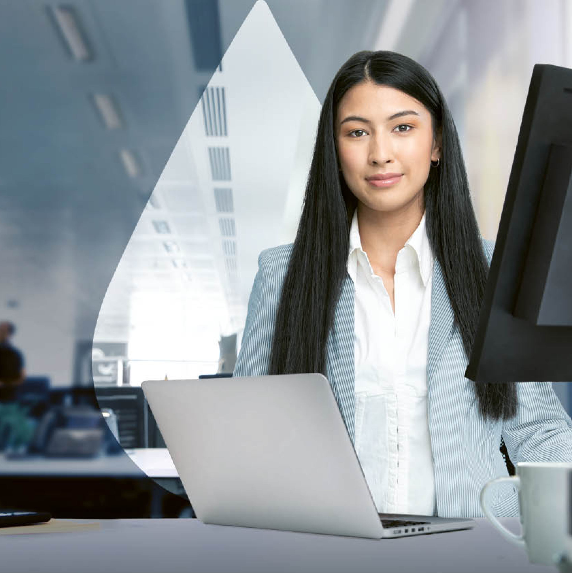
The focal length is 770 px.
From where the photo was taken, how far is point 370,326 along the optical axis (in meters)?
1.69

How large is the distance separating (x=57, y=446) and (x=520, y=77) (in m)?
2.55

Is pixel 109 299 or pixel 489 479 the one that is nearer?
pixel 489 479

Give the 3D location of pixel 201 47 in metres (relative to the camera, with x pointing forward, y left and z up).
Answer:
(3.41, 0.38, 1.07)

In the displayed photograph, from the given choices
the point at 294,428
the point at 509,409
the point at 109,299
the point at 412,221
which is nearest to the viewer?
the point at 294,428

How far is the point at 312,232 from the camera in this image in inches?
70.2

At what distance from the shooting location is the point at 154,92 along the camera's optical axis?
340 cm

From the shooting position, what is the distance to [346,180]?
5.77 ft

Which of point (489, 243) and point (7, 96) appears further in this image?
point (7, 96)

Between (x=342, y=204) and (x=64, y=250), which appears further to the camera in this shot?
(x=64, y=250)

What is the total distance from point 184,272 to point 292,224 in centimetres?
52

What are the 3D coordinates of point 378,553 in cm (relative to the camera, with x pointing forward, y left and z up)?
(78, -9, -27)

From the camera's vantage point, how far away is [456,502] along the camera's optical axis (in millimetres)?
1480

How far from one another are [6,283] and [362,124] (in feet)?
7.02

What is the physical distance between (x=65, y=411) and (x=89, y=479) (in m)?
0.32

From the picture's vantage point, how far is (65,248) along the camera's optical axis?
3.33 metres

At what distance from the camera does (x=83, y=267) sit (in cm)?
331

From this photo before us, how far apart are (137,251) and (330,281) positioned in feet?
5.89

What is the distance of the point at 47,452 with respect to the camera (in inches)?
129

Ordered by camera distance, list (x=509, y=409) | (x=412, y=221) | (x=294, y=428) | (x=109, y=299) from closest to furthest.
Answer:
1. (x=294, y=428)
2. (x=509, y=409)
3. (x=412, y=221)
4. (x=109, y=299)

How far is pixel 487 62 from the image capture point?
10.9 ft

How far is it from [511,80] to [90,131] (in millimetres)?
1859

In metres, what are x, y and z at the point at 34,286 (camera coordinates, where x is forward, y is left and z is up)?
(3.32, 1.09, 0.00)
